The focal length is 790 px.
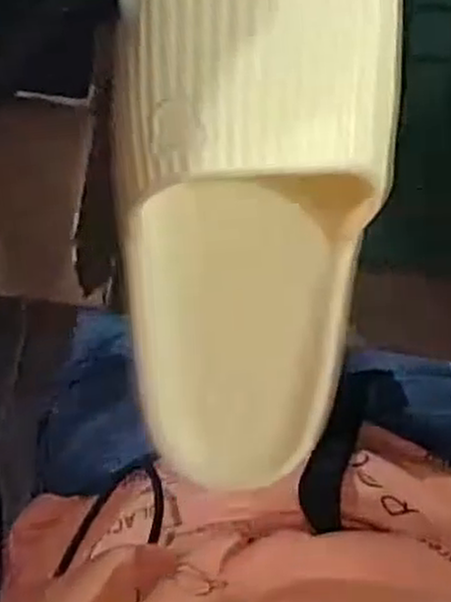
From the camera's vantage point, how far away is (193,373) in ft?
1.083

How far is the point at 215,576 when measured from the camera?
34.3cm

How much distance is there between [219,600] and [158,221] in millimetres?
158

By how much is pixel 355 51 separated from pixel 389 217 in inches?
15.16

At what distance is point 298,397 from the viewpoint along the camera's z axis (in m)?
0.330

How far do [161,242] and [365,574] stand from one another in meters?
0.173

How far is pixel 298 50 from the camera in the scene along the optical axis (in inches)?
10.44

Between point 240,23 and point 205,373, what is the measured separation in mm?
141

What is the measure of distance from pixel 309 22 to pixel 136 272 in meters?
0.117

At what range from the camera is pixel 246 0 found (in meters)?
0.267

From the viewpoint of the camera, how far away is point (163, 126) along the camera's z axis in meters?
0.280

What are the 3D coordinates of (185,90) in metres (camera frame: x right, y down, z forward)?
(-0.013, -0.073, 0.274)

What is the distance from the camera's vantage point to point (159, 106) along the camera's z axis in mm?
281

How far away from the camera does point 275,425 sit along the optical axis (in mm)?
333

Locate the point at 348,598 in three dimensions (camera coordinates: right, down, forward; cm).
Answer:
(5.2, 12.6, 33.2)

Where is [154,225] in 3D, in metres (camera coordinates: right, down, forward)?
(-0.027, -0.030, 0.309)

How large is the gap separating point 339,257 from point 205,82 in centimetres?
8.8

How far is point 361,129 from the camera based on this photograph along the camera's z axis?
26.6cm
